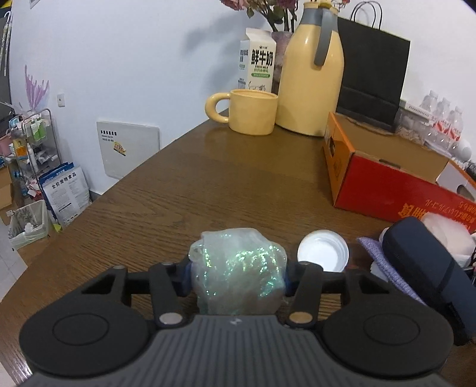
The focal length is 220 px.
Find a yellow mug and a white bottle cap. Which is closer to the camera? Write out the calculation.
Yellow mug: at (250, 111), depth ≈ 38.6 cm
White bottle cap: at (322, 251), depth ≈ 16.5 cm
Compare the depths: 16.5 < 38.6
Closer: white bottle cap
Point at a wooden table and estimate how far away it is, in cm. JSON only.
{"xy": [208, 178], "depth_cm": 27.4}
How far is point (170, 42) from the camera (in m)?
0.644
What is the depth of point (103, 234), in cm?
17.9
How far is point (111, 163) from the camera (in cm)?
105.0
